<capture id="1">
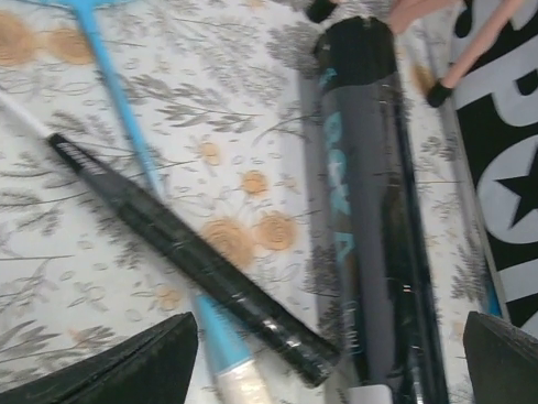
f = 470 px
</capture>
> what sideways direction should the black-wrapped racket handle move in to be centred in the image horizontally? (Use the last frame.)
right
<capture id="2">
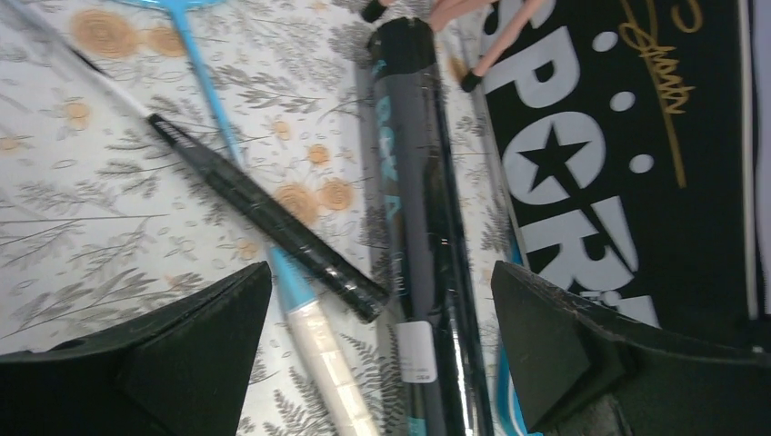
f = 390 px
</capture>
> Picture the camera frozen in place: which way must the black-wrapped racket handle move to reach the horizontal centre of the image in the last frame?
right
